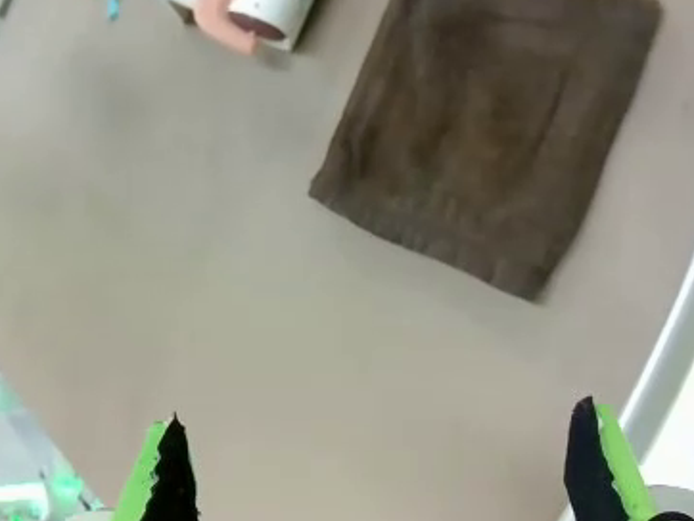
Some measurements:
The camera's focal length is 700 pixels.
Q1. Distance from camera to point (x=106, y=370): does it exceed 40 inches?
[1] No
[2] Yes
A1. [1] No

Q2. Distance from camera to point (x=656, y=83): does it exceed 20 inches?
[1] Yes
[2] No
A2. [2] No

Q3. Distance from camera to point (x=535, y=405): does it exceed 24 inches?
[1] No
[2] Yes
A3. [1] No

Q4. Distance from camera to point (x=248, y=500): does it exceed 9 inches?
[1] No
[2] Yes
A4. [2] Yes

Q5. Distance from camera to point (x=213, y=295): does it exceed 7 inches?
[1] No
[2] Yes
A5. [2] Yes

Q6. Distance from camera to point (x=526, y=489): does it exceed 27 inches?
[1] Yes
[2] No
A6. [2] No

